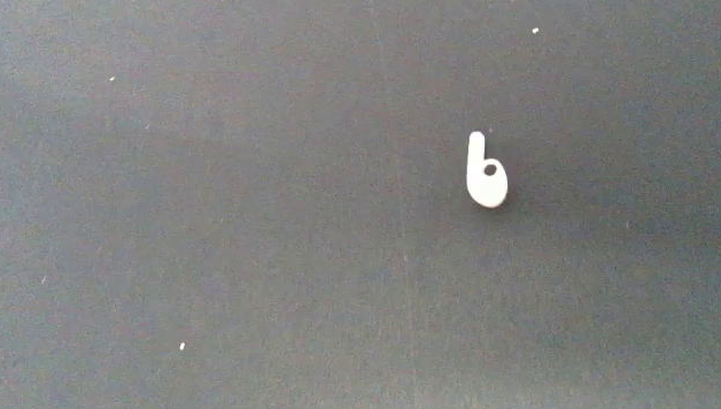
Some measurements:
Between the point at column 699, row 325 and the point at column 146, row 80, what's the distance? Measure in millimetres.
296 mm.
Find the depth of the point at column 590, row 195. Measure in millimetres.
185 mm.
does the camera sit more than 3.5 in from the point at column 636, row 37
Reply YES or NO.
YES.
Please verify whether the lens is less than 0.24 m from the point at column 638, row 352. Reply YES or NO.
YES.
